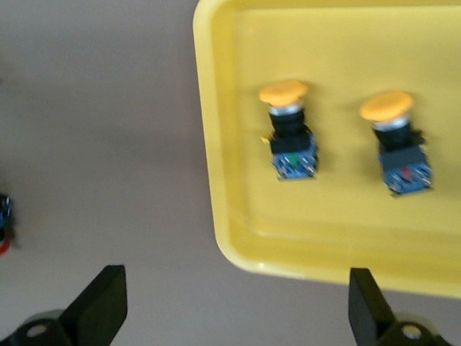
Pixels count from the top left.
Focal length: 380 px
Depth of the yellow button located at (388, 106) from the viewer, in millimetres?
about 281 millimetres
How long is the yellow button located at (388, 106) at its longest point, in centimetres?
about 3.9 centimetres
